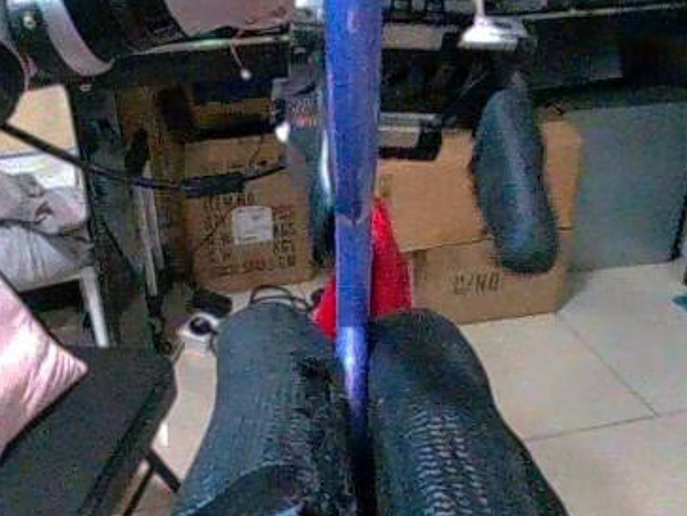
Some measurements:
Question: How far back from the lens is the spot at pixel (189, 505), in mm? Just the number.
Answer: 62

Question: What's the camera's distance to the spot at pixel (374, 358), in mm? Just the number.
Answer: 83

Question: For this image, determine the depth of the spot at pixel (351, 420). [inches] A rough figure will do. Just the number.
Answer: 3

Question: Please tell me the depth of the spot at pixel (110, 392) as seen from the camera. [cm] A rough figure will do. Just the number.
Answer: 91

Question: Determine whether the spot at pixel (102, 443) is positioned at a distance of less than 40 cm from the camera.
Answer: No

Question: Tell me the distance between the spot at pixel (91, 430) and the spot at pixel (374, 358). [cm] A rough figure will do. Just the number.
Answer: 86

